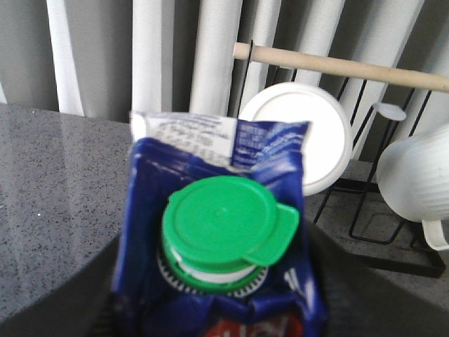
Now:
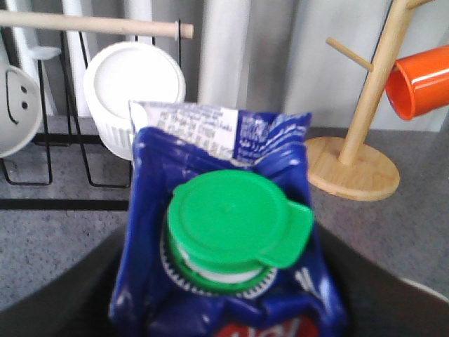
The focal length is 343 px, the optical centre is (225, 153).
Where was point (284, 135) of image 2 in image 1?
moved
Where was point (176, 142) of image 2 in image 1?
moved
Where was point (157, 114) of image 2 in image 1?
moved
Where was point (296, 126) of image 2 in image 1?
moved
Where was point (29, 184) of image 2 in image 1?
hidden
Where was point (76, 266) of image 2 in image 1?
on the gripper
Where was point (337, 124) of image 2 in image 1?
out of view
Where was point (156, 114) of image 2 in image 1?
moved
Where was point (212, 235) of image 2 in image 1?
moved
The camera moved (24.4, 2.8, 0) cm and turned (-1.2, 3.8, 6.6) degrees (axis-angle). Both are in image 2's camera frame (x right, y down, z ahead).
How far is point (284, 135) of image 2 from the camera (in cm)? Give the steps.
Same point in image 1: it moved, so can't triangulate
Estimated depth ≈ 9.9 cm
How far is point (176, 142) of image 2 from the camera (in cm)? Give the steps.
Same point in image 1: it moved, so can't triangulate
Estimated depth ≈ 9.8 cm
